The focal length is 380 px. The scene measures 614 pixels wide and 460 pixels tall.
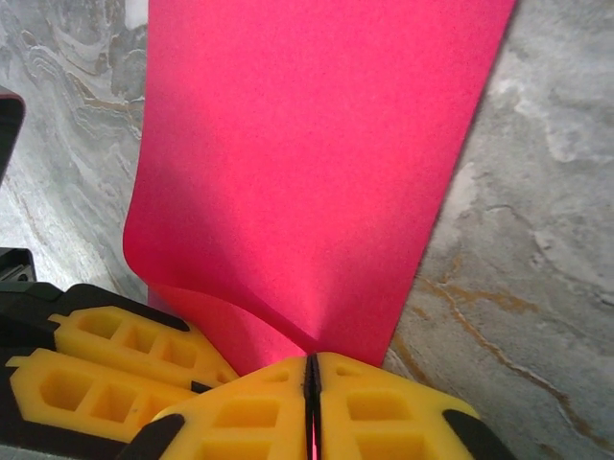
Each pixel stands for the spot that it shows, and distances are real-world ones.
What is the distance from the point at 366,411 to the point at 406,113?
5.7 centimetres

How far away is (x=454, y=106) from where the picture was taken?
0.062m

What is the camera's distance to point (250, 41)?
85mm

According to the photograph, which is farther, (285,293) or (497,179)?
(285,293)

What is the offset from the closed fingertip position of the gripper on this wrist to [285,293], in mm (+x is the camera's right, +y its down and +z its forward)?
(-7, -19, 3)

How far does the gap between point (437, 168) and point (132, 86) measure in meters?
0.104

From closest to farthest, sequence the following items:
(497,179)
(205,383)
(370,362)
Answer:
1. (497,179)
2. (370,362)
3. (205,383)

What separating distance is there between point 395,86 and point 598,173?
3.4 cm

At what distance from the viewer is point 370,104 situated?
70mm

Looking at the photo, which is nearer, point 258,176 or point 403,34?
point 403,34

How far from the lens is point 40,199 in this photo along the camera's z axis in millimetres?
201

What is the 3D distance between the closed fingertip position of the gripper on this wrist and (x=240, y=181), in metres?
0.052

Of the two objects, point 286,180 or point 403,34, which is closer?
point 403,34

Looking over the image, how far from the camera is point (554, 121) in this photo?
54 mm

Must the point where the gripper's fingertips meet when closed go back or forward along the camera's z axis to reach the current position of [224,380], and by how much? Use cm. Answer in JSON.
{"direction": "forward", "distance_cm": 1.8}

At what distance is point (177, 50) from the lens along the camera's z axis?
102 millimetres

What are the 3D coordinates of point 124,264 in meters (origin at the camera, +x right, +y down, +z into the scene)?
(-0.076, 0.014, 0.154)

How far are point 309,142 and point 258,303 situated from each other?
0.048m

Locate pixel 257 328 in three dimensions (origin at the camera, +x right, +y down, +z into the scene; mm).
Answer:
(-14, 28, 107)

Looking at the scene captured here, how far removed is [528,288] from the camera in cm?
6.2

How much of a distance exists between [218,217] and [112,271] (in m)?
0.086

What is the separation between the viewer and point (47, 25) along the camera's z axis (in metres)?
0.149

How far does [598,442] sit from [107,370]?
0.344ft

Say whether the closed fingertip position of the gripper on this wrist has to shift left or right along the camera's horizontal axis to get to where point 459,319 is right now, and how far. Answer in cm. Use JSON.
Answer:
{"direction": "right", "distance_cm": 2.7}

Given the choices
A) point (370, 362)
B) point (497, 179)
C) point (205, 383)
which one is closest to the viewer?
point (497, 179)

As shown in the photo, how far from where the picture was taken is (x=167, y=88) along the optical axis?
0.356ft

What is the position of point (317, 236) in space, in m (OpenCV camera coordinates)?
(0.002, 0.001, 0.086)
